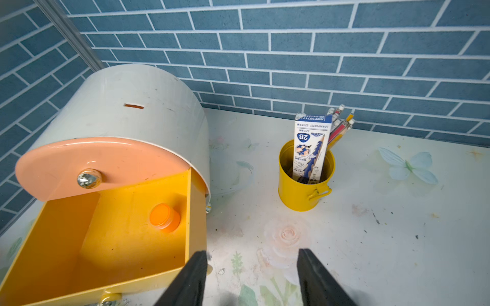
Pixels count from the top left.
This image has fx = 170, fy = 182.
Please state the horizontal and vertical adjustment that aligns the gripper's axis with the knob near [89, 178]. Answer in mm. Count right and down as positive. [-192, 24]
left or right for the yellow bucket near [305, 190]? right
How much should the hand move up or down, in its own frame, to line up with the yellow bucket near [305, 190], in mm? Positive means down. 88
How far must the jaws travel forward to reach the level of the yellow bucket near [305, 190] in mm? 178
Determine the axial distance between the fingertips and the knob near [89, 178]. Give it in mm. 111
